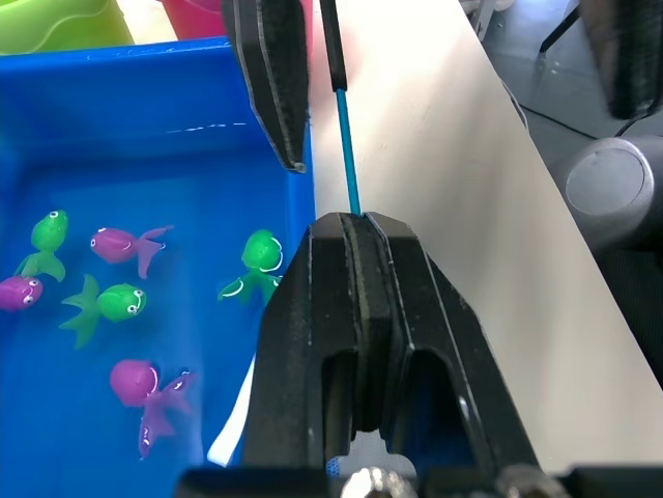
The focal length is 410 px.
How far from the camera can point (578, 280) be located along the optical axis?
20.7 centimetres

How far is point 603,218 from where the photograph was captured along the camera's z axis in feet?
1.051

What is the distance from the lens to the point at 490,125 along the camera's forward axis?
274 millimetres

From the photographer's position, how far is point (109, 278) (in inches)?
8.02

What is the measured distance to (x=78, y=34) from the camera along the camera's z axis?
22.5cm

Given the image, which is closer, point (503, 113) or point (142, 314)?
point (142, 314)

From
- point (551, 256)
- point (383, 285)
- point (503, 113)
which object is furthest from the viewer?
point (503, 113)

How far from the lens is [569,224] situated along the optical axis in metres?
0.227

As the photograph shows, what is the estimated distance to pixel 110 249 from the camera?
0.666 ft

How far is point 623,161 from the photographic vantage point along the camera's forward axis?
0.321 metres

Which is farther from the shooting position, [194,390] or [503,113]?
[503,113]

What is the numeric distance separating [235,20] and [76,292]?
0.171 meters

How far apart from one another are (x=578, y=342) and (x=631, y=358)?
0.076ft

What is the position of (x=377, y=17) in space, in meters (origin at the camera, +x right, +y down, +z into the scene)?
(0.043, -0.202, 0.352)

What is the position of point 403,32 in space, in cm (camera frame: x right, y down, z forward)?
(6.3, -18.0, 33.7)

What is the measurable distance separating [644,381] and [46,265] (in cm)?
29.4

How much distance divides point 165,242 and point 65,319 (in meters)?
0.059

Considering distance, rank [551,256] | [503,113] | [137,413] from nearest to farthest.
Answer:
[137,413], [551,256], [503,113]

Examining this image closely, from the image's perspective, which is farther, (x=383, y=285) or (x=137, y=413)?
(x=137, y=413)

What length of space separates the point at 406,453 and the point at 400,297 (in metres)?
0.025

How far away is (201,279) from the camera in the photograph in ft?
0.662

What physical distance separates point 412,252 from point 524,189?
0.206 m

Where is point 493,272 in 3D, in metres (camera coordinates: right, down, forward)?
(0.088, 0.013, 0.213)
